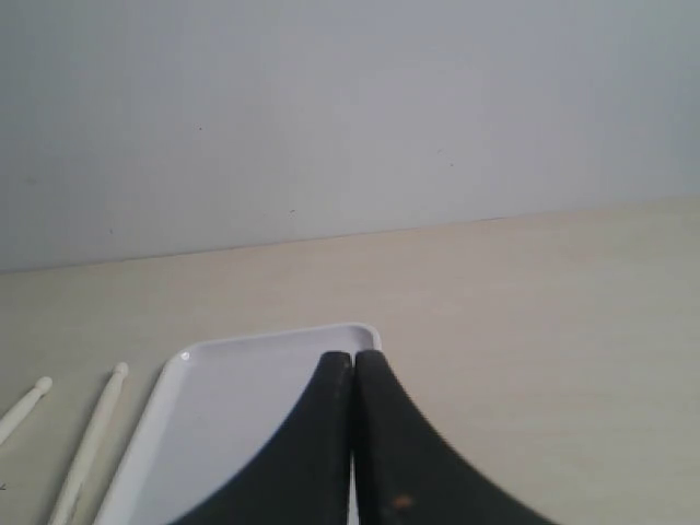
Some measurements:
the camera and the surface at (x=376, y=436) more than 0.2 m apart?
No.
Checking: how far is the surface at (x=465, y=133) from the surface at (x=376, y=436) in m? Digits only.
0.591
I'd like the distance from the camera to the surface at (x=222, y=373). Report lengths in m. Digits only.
0.471
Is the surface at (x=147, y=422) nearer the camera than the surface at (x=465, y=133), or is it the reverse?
surface at (x=147, y=422)
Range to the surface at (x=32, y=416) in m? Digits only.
0.456
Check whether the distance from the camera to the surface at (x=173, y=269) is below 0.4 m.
No.
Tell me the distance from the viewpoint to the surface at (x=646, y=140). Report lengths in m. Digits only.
0.632
